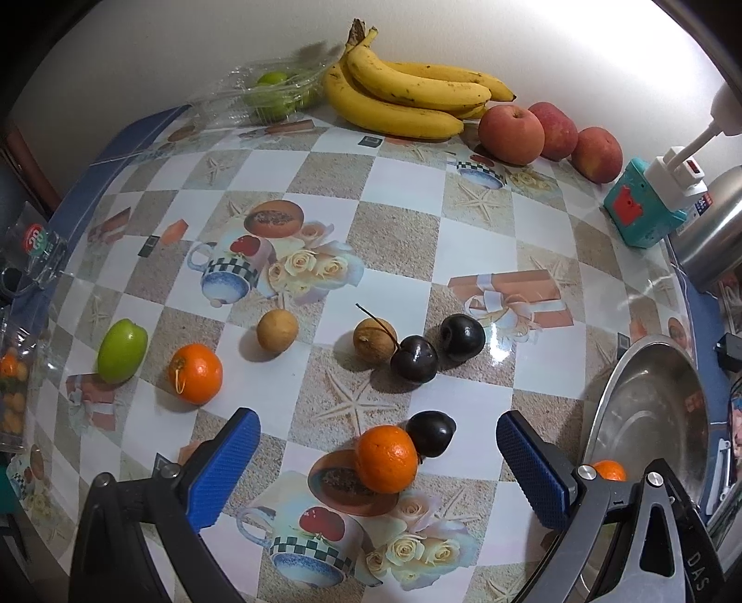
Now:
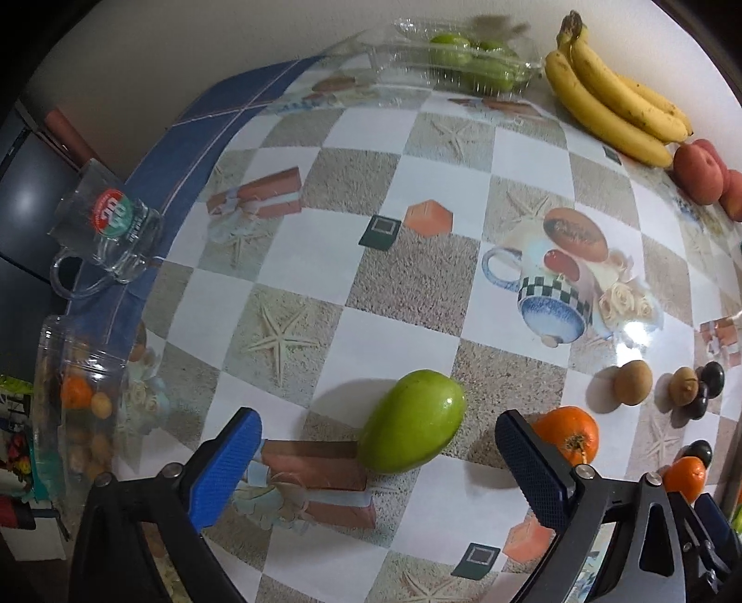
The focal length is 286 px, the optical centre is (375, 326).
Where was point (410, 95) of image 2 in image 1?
[217, 137]
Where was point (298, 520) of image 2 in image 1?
[89, 426]
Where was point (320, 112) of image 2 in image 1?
[156, 162]
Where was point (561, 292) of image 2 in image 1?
[234, 266]
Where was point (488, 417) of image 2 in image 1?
[168, 357]
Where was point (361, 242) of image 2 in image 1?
[139, 254]
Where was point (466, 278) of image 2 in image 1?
[177, 267]
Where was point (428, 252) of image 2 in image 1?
[164, 254]
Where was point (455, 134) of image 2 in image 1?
[217, 165]
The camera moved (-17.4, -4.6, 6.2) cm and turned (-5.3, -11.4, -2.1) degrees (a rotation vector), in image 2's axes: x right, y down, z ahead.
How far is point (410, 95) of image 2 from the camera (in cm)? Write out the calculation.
Same point in image 1: (217, 137)
Lens distortion: too large to triangulate
Estimated depth ≈ 20.7 cm
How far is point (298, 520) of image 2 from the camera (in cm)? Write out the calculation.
Same point in image 1: (89, 426)
Lens distortion: too large to triangulate
Estimated depth ≈ 12.9 cm
